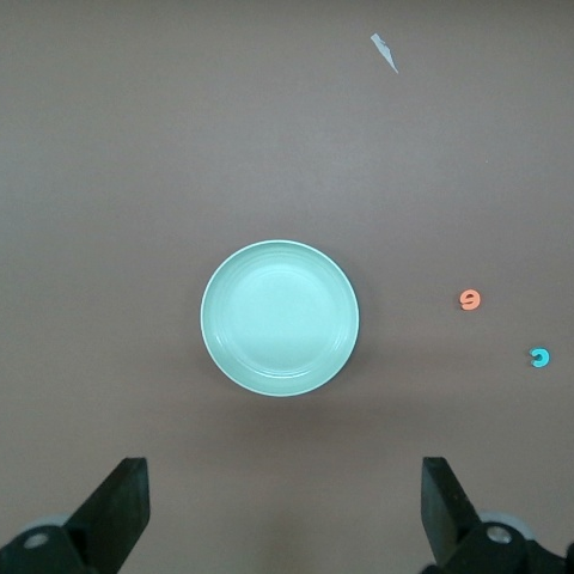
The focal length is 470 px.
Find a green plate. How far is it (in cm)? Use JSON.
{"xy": [279, 307], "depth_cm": 59.3}
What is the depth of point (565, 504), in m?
0.617
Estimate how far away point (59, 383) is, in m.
0.617
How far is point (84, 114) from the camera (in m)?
0.578
